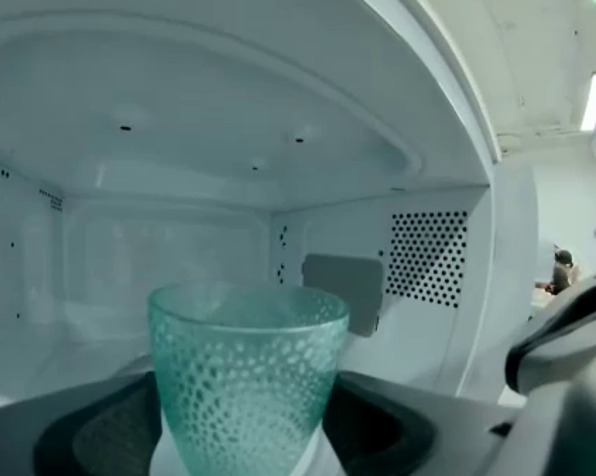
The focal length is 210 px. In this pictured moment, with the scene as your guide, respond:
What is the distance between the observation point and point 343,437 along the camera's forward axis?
58 mm

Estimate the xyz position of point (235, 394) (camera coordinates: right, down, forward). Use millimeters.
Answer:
(-15, 41, 44)

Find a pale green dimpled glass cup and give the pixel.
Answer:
[245,389]

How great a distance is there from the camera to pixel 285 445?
0.052 metres

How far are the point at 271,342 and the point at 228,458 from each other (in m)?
0.048

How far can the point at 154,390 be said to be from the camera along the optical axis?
0.171ft

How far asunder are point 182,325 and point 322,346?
3.8 cm

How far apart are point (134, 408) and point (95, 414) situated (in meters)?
0.018

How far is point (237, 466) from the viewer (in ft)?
0.150

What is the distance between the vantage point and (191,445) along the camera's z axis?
0.147ft

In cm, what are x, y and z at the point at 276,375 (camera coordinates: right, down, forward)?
(-0.4, 3.5, 4.8)

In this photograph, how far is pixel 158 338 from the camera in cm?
4.8

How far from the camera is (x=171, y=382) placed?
1.78 inches

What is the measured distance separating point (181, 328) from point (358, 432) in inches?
2.55

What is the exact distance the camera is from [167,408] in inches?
1.88
